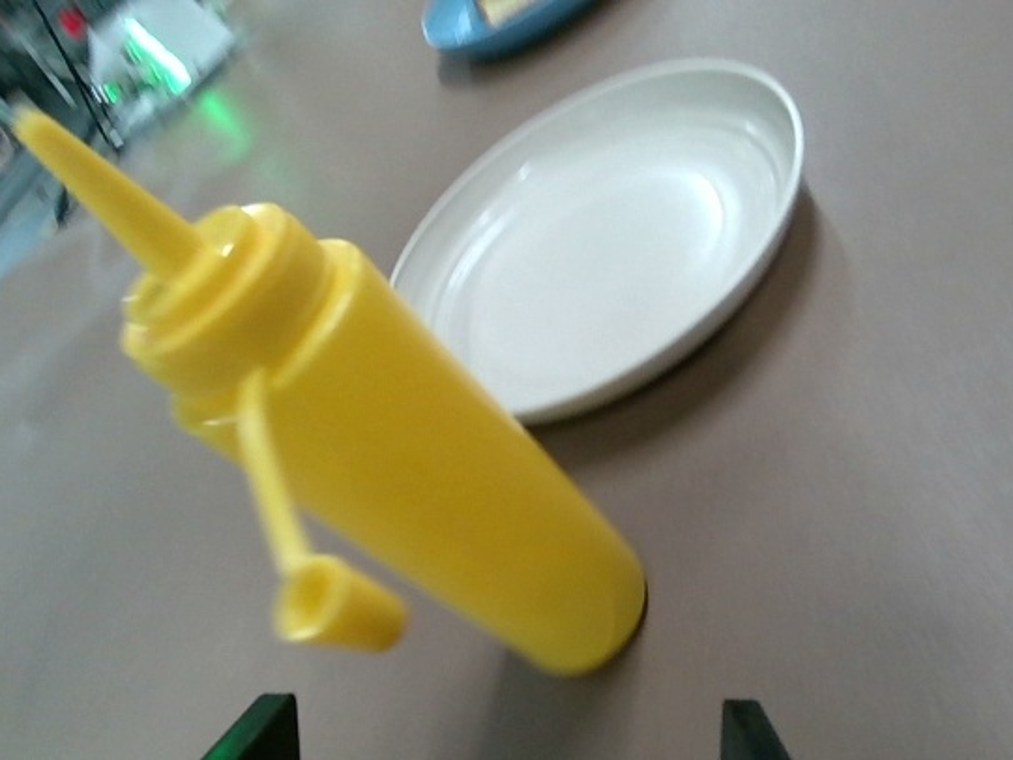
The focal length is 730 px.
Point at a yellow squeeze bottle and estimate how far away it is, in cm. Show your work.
Position in the image: (411, 468)
Endpoints: (19, 113), (503, 642)
Apparent size = sqrt((503 - 19)^2 + (642 - 113)^2) = 717 px
Physical size ≈ 15.3 cm
Distance = focal length * physical size / apparent size = 730 * 15.3 / 717 = 15.6 cm
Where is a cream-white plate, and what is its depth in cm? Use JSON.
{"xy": [616, 244], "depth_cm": 31.5}
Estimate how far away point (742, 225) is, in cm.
27.6
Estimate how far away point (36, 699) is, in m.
0.356
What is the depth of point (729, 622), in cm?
20.3
